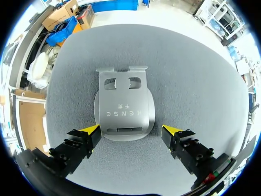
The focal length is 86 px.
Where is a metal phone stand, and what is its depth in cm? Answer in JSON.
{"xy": [123, 108], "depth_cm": 9.7}
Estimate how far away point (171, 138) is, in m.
0.071
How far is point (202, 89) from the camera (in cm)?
12.2
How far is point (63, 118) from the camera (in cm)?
10.7
